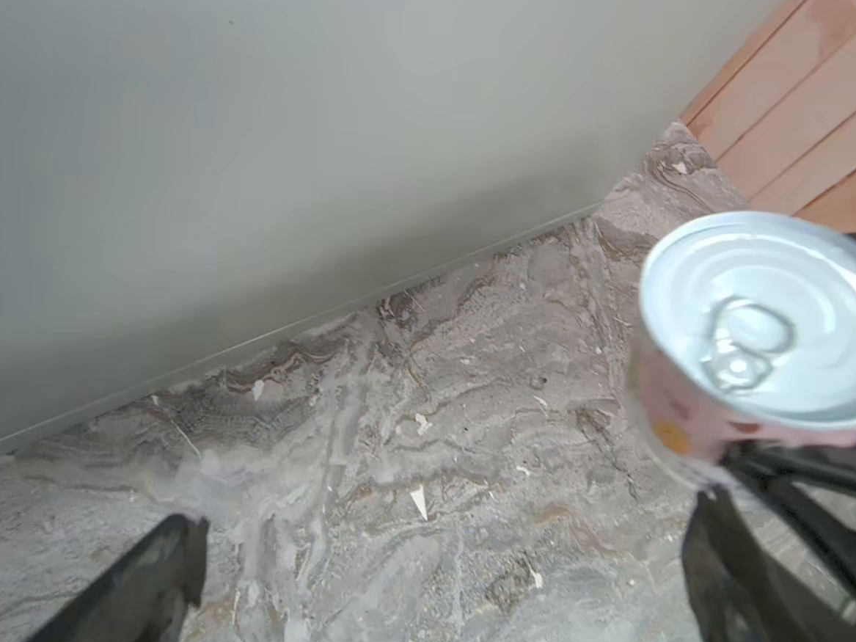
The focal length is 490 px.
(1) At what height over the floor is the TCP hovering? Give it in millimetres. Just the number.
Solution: 253
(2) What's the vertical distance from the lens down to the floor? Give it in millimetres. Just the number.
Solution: 355
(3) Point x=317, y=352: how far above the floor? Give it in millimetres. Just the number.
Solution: 0
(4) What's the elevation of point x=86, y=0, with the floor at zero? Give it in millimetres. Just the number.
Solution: 262
